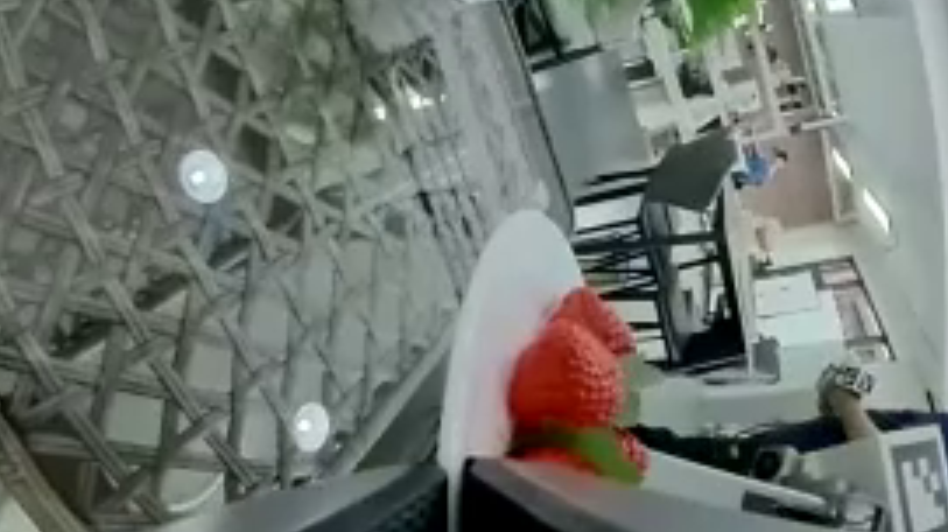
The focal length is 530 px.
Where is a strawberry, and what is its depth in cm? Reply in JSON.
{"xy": [561, 379], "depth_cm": 13.5}
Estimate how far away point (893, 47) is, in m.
3.458
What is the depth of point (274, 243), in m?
0.276
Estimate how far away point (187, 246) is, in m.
0.231
